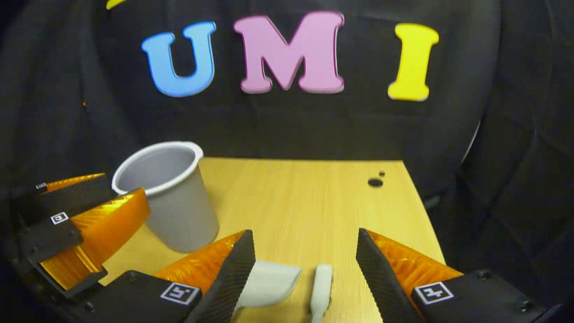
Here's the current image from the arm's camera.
- Okay, the desktop at (302, 201) versus the point at (229, 180): which one's closer to the camera?
- The desktop at (302, 201).
- If you stretched a string from the point at (346, 197) straight to the point at (255, 134), how long would it be?
- 0.436 m.
- Say the depth of the point at (180, 272).
- 0.097 m.
- Checking: how far is the desktop at (302, 201) from the point at (438, 148)?
- 0.671 m.
- Which of these is closer to the viewer: the point at (278, 268) or the point at (291, 43)?
- The point at (278, 268).
